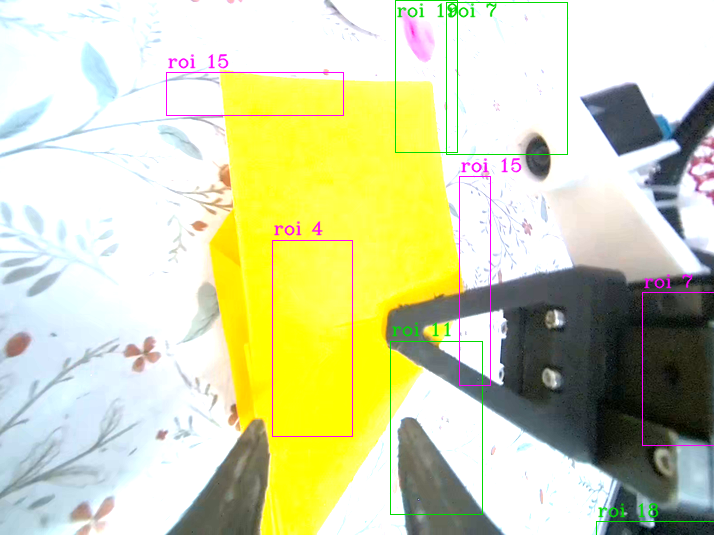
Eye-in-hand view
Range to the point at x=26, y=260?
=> 0.103m
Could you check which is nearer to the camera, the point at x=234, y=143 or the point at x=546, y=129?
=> the point at x=234, y=143
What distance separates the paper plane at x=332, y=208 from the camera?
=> 0.128m
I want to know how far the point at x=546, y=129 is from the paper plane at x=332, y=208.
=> 0.099m
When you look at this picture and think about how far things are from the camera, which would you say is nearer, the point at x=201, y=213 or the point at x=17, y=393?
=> the point at x=17, y=393
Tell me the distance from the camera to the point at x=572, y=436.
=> 0.110m
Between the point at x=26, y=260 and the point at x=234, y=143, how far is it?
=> 0.087m
